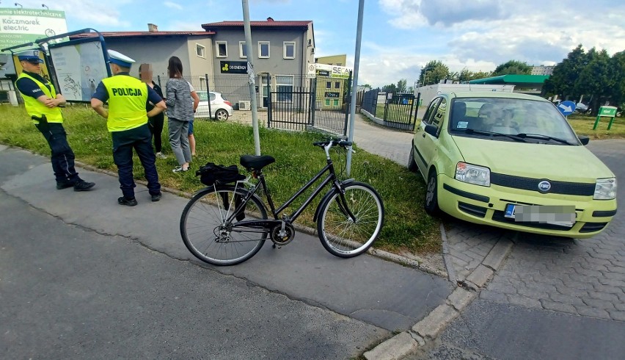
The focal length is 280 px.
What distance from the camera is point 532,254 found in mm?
3273

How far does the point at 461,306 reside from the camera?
246 cm

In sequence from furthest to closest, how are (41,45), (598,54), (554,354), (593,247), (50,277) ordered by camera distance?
(598,54) → (41,45) → (593,247) → (50,277) → (554,354)

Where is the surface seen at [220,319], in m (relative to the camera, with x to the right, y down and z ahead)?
(-0.72, 1.09, 2.21)

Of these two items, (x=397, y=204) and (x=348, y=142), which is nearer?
(x=348, y=142)

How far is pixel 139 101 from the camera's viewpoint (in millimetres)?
3791

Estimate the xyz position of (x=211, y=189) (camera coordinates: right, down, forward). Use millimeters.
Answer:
(-966, 95, 2697)

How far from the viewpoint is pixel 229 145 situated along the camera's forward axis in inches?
280

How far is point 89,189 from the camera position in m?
4.54

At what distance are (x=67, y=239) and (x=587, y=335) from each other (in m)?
5.08

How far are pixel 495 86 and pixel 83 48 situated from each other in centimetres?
3929

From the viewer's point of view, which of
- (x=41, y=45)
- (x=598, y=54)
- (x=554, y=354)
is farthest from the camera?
(x=598, y=54)

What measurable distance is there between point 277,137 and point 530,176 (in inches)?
249

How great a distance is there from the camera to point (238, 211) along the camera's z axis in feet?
9.21

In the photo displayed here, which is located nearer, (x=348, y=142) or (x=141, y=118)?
(x=348, y=142)

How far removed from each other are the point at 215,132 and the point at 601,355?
857 cm

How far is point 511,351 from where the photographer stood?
2.06 meters

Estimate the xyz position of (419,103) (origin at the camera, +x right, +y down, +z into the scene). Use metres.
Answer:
(4.77, -3.43, 12.60)

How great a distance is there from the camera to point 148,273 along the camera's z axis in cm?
270

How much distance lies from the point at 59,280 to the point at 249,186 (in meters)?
1.89

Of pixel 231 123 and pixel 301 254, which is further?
pixel 231 123

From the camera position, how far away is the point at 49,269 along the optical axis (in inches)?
106

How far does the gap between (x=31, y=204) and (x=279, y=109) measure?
26.7 feet
